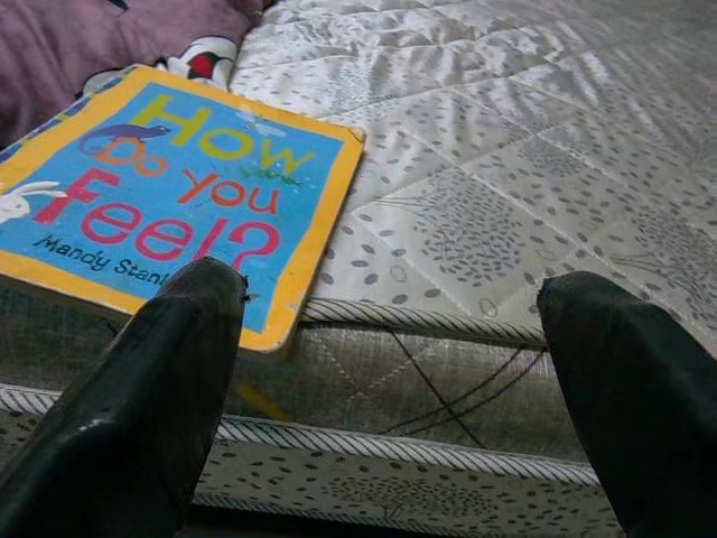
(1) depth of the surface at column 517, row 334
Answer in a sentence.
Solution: It's roughly 228 mm from the lens.
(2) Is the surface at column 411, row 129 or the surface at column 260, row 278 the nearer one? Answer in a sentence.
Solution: The surface at column 260, row 278 is nearer.
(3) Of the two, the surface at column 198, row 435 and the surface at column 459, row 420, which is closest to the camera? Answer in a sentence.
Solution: The surface at column 198, row 435 is nearer.
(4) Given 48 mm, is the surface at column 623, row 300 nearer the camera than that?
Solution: no
